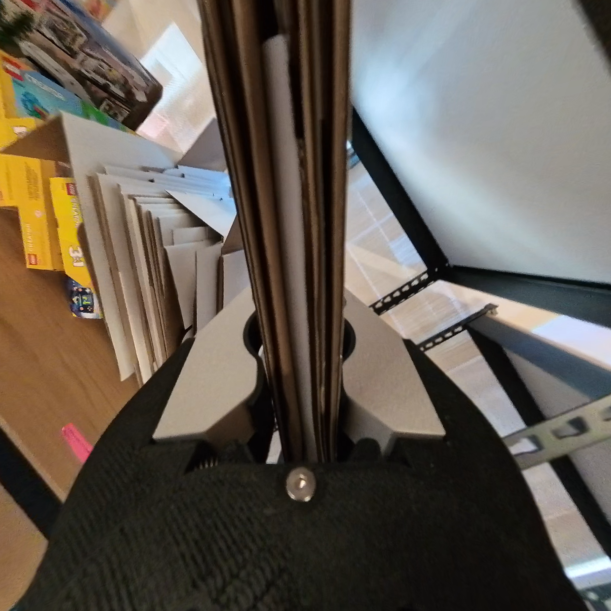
Ranking the spot at pixel column 473, row 572 and the spot at pixel column 573, row 235 by distance from the camera, which comes out farther? The spot at pixel column 573, row 235 is further.
What is the distance between the camera and the spot at pixel column 76, row 129 (mm)? 265 mm from the camera.
Which one is farther, camera-wise: the spot at pixel column 596, row 214 or the spot at pixel column 45, row 0? The spot at pixel column 45, row 0 is deeper.
Quick one: depth of the spot at pixel column 437, row 406 (mm)? It's 69 mm away.
If I drew a straight line from the spot at pixel column 596, row 214 to the spot at pixel column 316, row 150, how long would it be (mm)? Just about 351 mm.
camera to the spot at pixel column 316, row 150 distance pls
Answer in mm. Roughly 44 mm from the viewpoint.
How much distance lies between the spot at pixel column 473, row 572 and the spot at pixel column 76, row 129, point to point (mm)? I'd say 412 mm.
